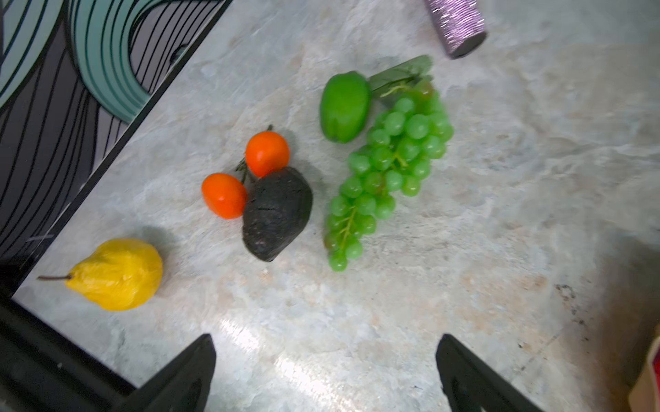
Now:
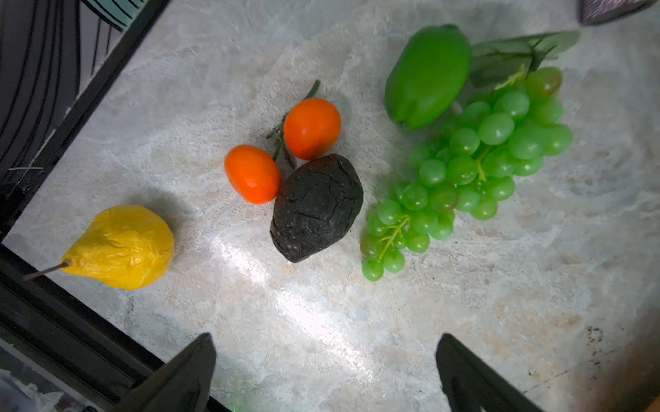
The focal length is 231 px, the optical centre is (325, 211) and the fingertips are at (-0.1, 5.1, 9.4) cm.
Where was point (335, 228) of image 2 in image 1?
[289, 216]
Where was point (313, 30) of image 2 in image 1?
[263, 94]
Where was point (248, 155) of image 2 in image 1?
[217, 178]
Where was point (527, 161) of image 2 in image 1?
[425, 140]
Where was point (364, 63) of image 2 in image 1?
[303, 108]
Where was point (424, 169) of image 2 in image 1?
[353, 163]
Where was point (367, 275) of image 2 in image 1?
[335, 267]
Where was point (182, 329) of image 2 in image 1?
[169, 356]
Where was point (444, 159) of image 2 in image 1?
[368, 154]
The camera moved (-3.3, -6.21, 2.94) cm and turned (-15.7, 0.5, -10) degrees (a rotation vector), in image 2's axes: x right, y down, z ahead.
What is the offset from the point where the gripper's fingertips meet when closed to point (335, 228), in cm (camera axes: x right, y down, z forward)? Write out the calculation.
In image 1: (289, 216)
Lens distortion: small
Without the rotation = (289, 216) rotated by (15.7, -0.5, 10) degrees = (291, 145)
Parallax in y = 145 - 228 = -83 px
Pixels from centre = 145 - 211 = -66 px
Depth = (focal length * move down - pixels from centre * move ahead) / parallax = (231 * (-6.21) - (-66) * 2.94) / (-83) = (-1434.51 - (-194.04)) / (-83) = -1240.47 / (-83) = 14.9 cm
Right of the camera = (x - centre x) * depth / focal length = (335 - 325) * 14.9 / 231 = 0.6 cm
Down from the camera = (y - centre y) * depth / focal length = (228 - 211) * 14.9 / 231 = 1.1 cm
From the fingertips = (right, down, depth) - fingertips = (0.6, 1.1, 14.9) - (-0.1, 5.1, 9.4) = (0.7, -4.0, 5.5) cm
Between the fingers? no
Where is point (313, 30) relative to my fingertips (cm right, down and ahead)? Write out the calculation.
In image 1: (263, 94)
Lens distortion: small
Without the rotation = (263, 94) rotated by (15.7, -0.5, 10) degrees = (279, -14)
Parallax in y = -14 - 30 = -44 px
Pixels from centre = -14 - 211 = -225 px
Depth = (focal length * move down - pixels from centre * move ahead) / parallax = (231 * (-6.21) - (-225) * 2.94) / (-44) = (-1434.51 - (-661.5)) / (-44) = -773.01 / (-44) = 17.6 cm
Right of the camera ≈ -0.9 cm
Down from the camera ≈ -13.0 cm
From the fingertips = (right, down, depth) - fingertips = (-0.9, -13.0, 17.6) - (-0.1, 5.1, 9.4) = (-0.8, -18.1, 8.2) cm
Between the fingers? no
